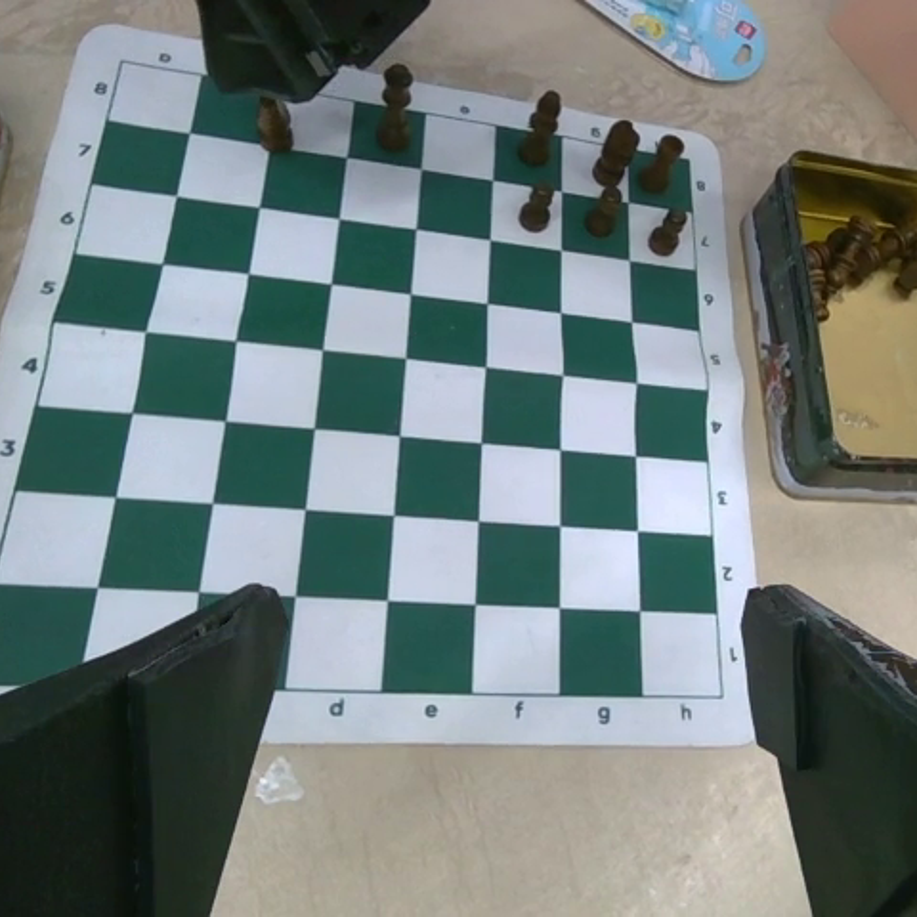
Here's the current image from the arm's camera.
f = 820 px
> Is the target, the board near (360, 400), left or right of where the fingers are?
left
> What depth would a depth sensor at the camera report for the board near (360, 400), in cm? Round it. Leave out the unit.
37
